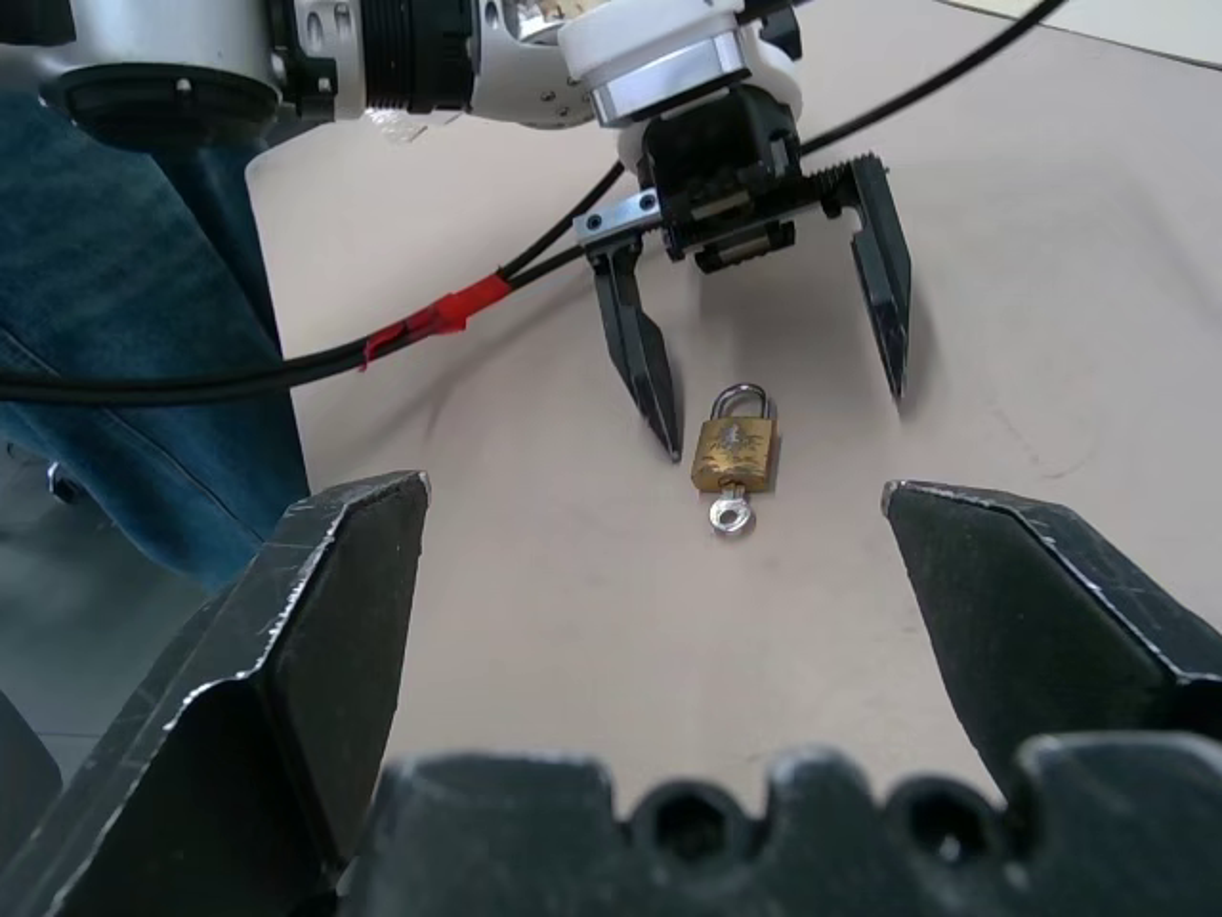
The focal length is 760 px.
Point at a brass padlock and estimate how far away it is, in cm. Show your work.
Position in the image: (732, 467)
Endpoints: (698, 454), (771, 463)
Size in pixels = sqrt((771 - 698)^2 + (463 - 454)^2) = 74 px
True size ≈ 2.3 cm
Distance from the camera = focal length * true size / size in pixels = 760 * 2.3 / 74 = 23.6 cm
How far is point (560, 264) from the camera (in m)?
0.333
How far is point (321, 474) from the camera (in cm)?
30.7
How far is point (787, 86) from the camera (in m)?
0.229
